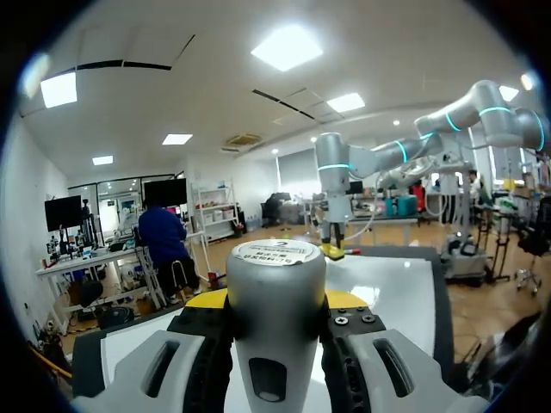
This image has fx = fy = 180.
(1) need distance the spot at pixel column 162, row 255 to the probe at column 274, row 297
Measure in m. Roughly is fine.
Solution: 1.7 metres.
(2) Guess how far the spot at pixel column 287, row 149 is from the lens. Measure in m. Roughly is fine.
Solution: 5.4 metres.
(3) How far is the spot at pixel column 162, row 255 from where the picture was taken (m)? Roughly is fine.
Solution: 1.4 metres.
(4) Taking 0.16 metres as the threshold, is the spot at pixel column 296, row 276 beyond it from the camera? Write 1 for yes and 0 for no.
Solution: 0
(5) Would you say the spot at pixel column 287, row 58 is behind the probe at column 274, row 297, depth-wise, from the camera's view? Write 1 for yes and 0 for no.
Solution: 1
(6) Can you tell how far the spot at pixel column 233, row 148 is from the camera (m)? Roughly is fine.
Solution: 4.9 metres.
